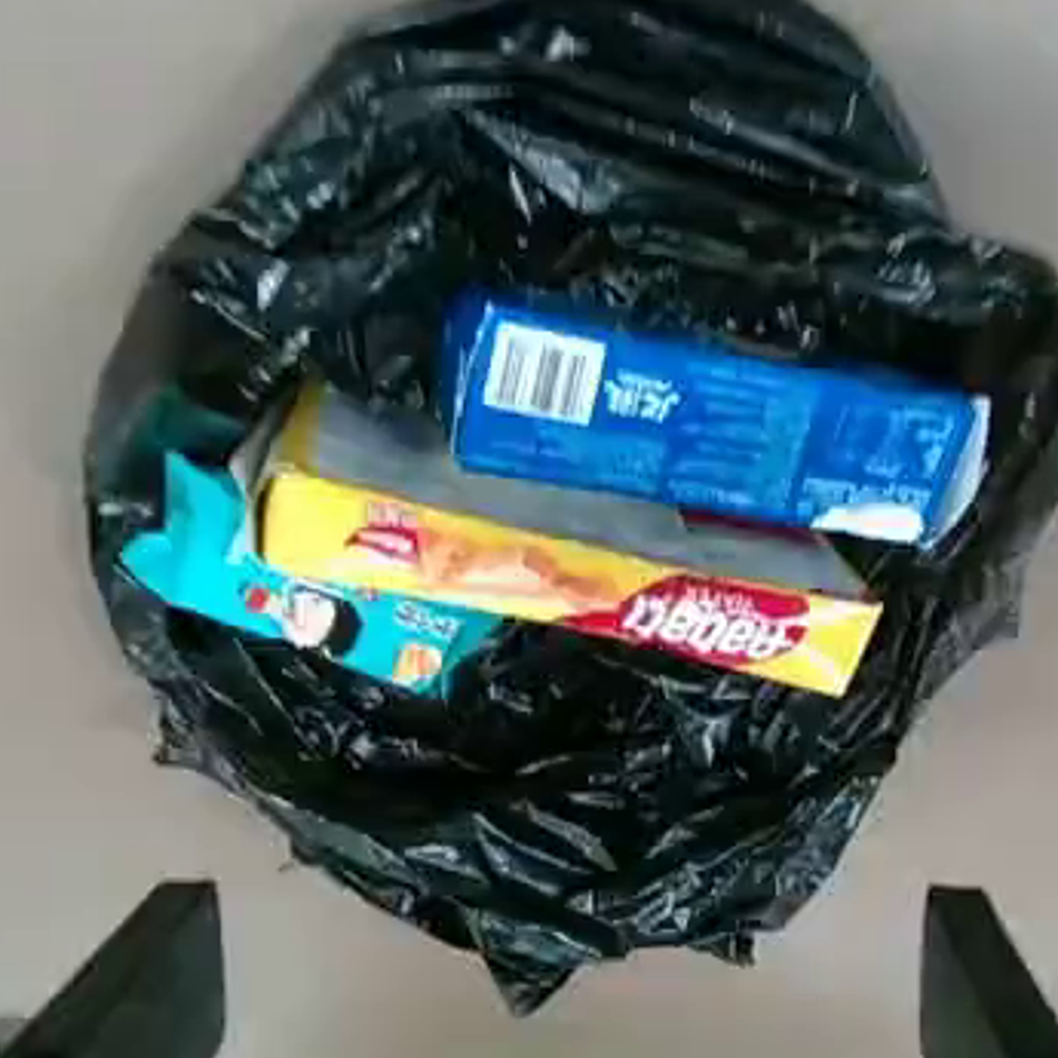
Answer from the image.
With a close-up lens at one fixed working distance, which of the black bag at pixel x=670, y=148 or the blue pack at pixel x=559, y=397 would take less scanning to image completely?

the blue pack

If the blue pack at pixel x=559, y=397 and the yellow-orange pack at pixel x=369, y=504 are sorted by x with reverse=True, which ends up last, the blue pack at pixel x=559, y=397 or the yellow-orange pack at pixel x=369, y=504?

the yellow-orange pack

Could the gripper sweep through the whole right half of the photo and hit the yellow-orange pack at pixel x=369, y=504?

no

